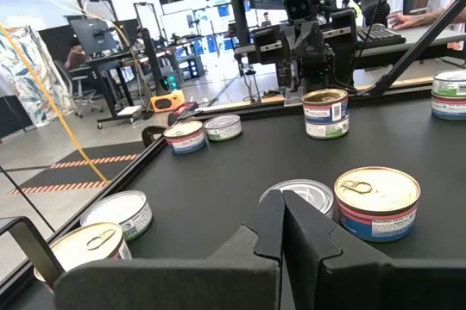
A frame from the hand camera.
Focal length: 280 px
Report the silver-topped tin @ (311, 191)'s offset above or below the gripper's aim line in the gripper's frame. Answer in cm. Move the gripper 10 centimeters down.
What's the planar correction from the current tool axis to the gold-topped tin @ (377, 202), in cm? It's 11 centimeters right and 8 centimeters down.
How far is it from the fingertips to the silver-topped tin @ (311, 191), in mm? It measures 234 millimeters.
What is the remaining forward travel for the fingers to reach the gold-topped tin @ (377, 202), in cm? Estimated 15 centimeters.
